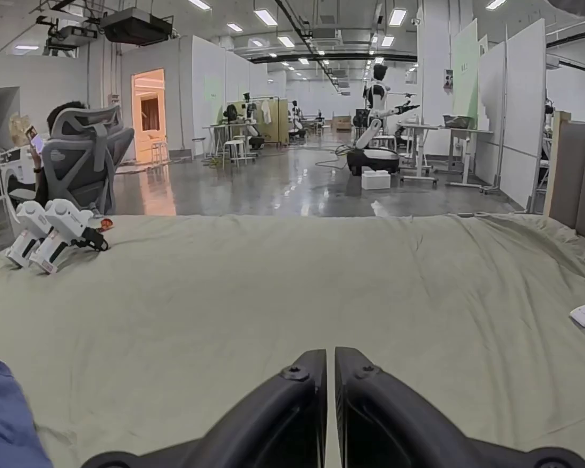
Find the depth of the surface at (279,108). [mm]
~6494 mm

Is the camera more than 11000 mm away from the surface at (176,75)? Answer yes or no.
no

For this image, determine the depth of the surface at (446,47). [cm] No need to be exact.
~443 cm

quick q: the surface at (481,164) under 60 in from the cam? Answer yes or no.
no

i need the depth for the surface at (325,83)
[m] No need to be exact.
~6.46 m

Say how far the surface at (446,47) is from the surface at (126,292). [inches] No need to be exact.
~243 in

